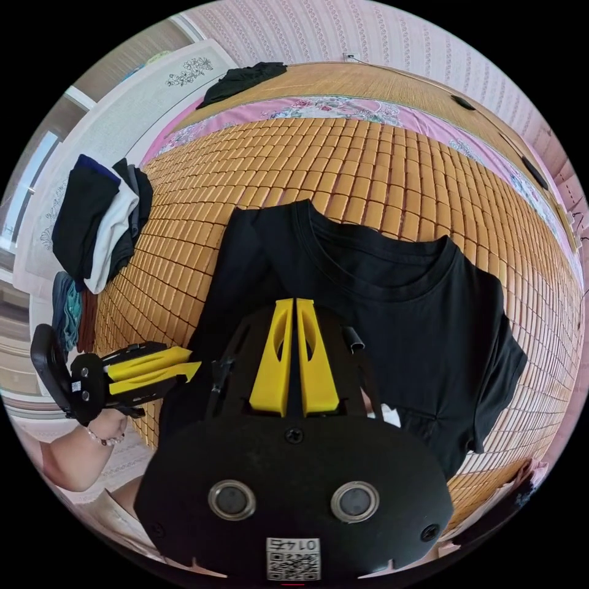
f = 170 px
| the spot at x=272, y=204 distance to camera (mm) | 217 |
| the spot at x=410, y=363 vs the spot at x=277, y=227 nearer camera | spot at x=410, y=363 |
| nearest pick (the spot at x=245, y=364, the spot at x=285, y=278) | spot at x=245, y=364 |
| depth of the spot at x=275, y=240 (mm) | 198 |
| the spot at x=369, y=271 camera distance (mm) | 165 |
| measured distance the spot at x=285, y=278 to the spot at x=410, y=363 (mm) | 160 |
